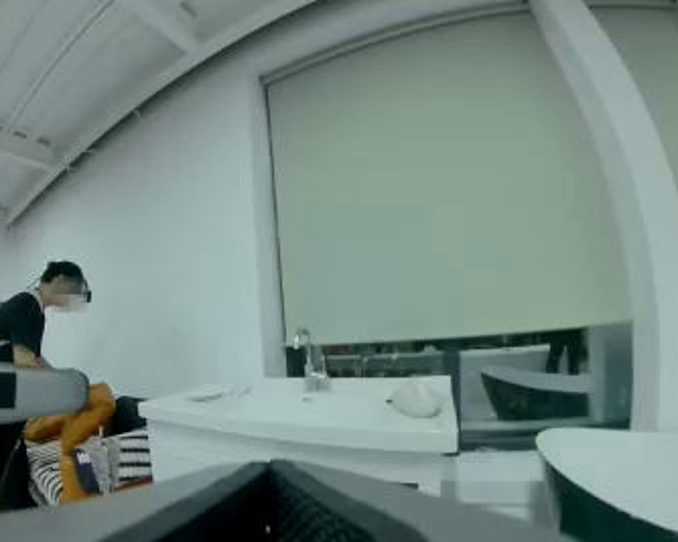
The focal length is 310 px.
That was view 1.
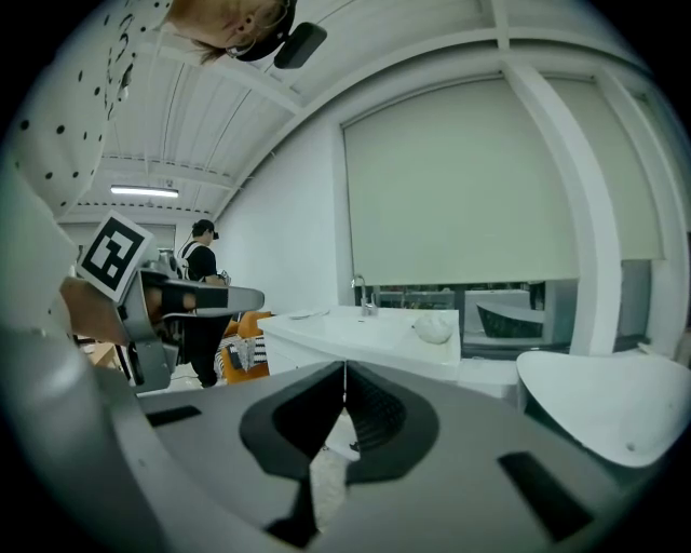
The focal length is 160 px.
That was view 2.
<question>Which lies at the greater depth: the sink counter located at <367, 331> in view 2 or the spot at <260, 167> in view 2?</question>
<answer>spot at <260, 167> in view 2</answer>
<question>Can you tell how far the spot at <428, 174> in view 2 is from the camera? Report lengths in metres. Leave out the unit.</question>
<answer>0.9</answer>
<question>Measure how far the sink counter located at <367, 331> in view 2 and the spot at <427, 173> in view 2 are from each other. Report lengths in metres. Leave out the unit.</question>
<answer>1.1</answer>
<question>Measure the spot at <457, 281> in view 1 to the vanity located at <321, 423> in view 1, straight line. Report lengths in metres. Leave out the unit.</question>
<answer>0.8</answer>
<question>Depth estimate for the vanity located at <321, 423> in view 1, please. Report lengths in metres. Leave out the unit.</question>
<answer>0.7</answer>
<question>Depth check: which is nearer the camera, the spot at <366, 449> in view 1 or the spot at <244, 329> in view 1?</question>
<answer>spot at <366, 449> in view 1</answer>
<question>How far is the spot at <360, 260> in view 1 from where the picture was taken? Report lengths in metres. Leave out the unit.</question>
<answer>1.4</answer>
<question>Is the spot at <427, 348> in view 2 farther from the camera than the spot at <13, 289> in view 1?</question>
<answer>no</answer>
